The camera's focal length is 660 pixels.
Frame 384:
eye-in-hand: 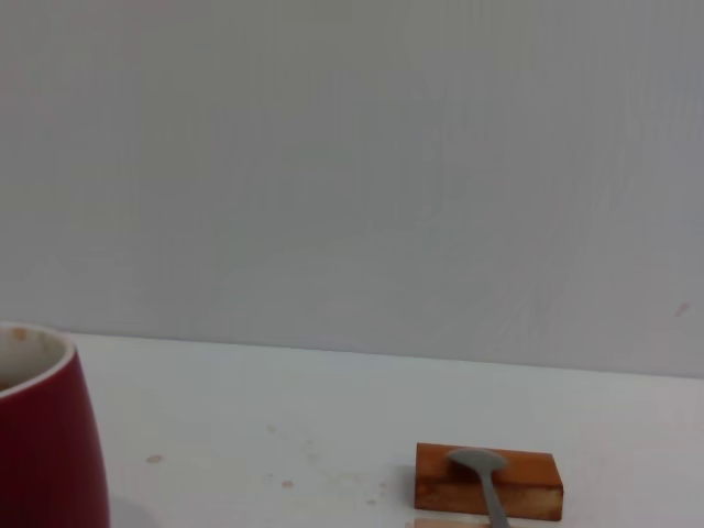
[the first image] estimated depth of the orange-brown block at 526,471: 28.1 cm
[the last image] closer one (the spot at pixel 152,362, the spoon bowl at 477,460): The spoon bowl at 477,460
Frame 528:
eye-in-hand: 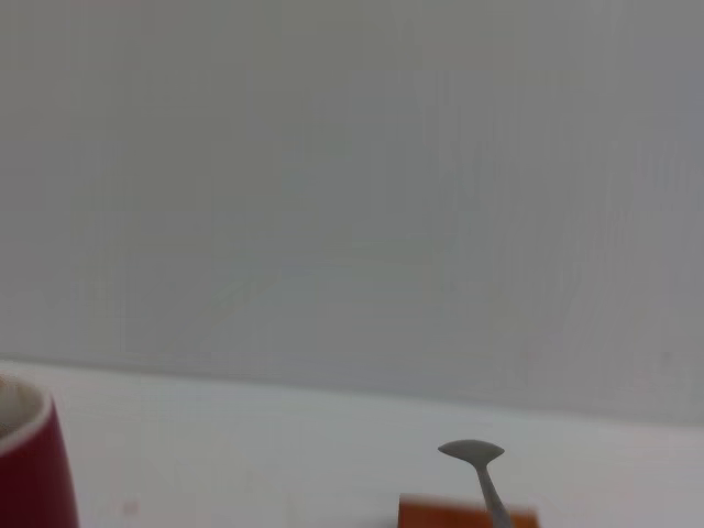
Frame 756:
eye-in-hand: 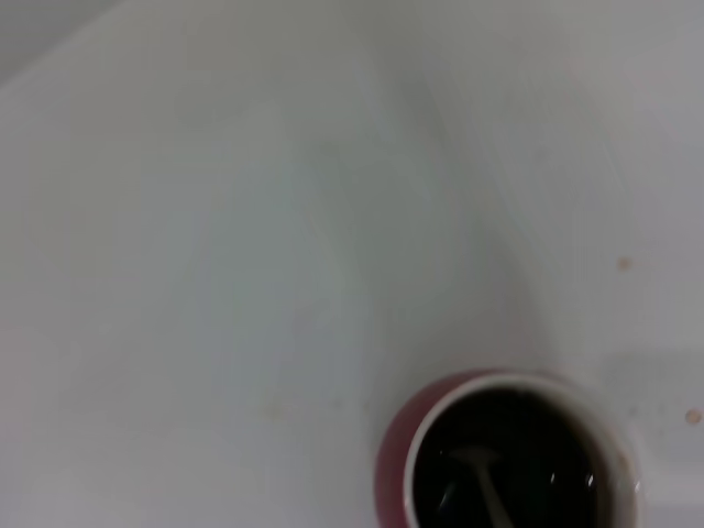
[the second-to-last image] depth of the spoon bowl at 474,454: 38.6 cm
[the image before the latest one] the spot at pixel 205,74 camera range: 41.0 cm
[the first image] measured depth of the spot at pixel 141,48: 41.7 cm
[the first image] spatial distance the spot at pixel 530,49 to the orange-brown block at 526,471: 24.0 cm
